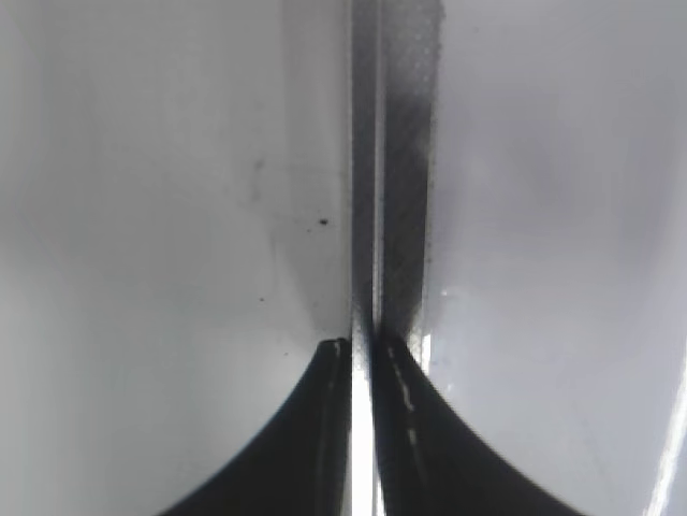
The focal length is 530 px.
The spot at <330, 230> vs the spot at <104, 483>, which is nearer the lens?
(A) the spot at <330, 230>
(B) the spot at <104, 483>

A

The spot at <598, 390> vs the spot at <435, 94>, which is nearer the lens?
(A) the spot at <435, 94>
(B) the spot at <598, 390>

A

How far into the scene is the spot at <666, 398>, counting from the camera?
(A) 0.124 meters
(B) 0.269 meters
(C) 1.280 meters
(D) 0.587 meters

A

please estimate depth for the spot at <278, 216>
(A) 0.111 meters
(B) 0.070 meters

A

At what distance from the camera does the spot at <214, 230> appear?
(A) 0.112 meters
(B) 0.488 meters
(C) 0.054 meters
(D) 0.234 meters

A

How much is the distance from the spot at <214, 230> to the spot at <435, 94>?
(A) 0.028 meters
(B) 0.101 meters
(C) 0.053 meters

C

